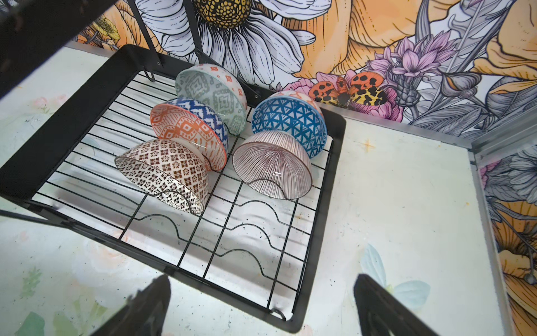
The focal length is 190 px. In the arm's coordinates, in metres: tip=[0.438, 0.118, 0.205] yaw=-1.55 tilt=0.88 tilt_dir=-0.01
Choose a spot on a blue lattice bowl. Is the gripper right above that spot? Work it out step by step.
Blue lattice bowl: at (286, 112)
Where the gripper would land: (255, 273)
Gap right in the picture ≈ 0.037 m
Gap up in the picture ≈ 0.184 m
Picture right, in the arm's axes = (cos(yaw), sin(yaw)) = (cos(-1.55), sin(-1.55)) = (0.021, -1.000)
Picture up, in the arm's axes = (-sin(yaw), cos(yaw)) = (1.000, 0.021)
Move = gap right × picture right + gap up × picture up = 0.037 × (0.021, -1.000) + 0.184 × (1.000, 0.021) = (0.185, -0.033) m
New position = tip + move = (0.438, 0.118) + (0.185, -0.033) = (0.623, 0.085) m
Distance to move = √(0.185² + (-0.033)²) = 0.188 m
Lined up (within 0.02 m)? 0.188 ≥ 0.02, so no
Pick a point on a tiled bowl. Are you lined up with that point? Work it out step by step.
Tiled bowl: at (271, 160)
Where the gripper would land: (255, 273)
Gap right in the picture ≈ 0.022 m
Gap up in the picture ≈ 0.154 m
Picture right, in the arm's axes = (cos(yaw), sin(yaw)) = (cos(-1.55), sin(-1.55)) = (0.021, -1.000)
Picture up, in the arm's axes = (-sin(yaw), cos(yaw)) = (1.000, 0.021)
Move = gap right × picture right + gap up × picture up = 0.022 × (0.021, -1.000) + 0.154 × (1.000, 0.021) = (0.154, -0.019) m
New position = tip + move = (0.438, 0.118) + (0.154, -0.019) = (0.592, 0.099) m
Distance to move = √(0.154² + (-0.019)²) = 0.155 m
Lined up (within 0.02 m)? 0.155 ≥ 0.02, so no
